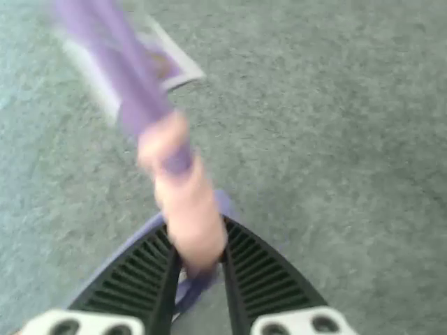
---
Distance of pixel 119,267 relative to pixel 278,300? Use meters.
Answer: 0.047
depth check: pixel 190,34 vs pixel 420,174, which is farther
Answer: pixel 190,34
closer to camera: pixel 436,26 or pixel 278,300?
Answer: pixel 278,300
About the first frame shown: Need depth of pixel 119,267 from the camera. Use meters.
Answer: 0.095
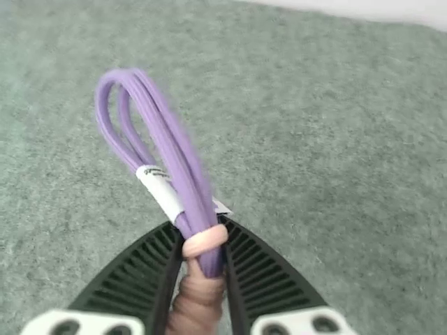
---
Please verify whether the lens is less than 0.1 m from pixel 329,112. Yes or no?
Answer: no
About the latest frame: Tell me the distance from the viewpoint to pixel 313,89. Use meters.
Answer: 0.286
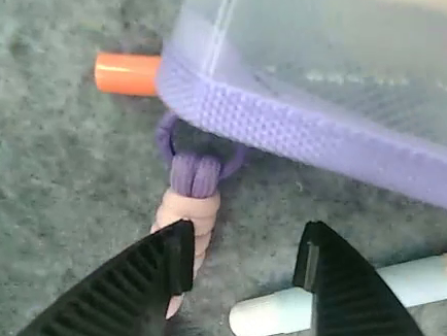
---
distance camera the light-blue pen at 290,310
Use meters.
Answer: 0.151
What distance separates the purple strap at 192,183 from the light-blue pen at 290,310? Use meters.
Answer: 0.053
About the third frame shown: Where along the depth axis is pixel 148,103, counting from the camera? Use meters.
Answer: 0.135
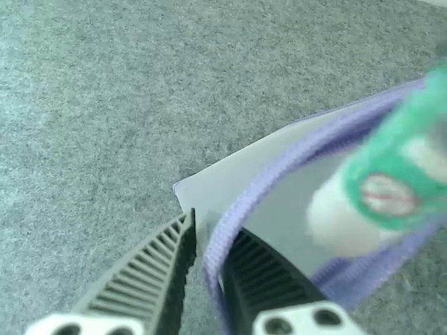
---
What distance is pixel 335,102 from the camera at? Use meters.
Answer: 0.302
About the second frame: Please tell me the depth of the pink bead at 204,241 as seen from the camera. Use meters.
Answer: 0.108
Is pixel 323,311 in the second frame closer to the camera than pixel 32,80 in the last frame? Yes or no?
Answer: yes
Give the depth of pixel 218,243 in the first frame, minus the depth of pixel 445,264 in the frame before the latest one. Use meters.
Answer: -0.037
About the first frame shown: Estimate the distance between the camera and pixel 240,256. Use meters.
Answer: 0.103
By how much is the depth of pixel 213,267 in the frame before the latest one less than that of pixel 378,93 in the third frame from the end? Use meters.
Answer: 0.129
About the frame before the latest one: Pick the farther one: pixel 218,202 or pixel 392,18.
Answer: pixel 218,202
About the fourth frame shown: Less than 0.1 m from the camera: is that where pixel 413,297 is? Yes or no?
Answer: no
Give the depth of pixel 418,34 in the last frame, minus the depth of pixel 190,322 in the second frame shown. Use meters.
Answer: 0.234
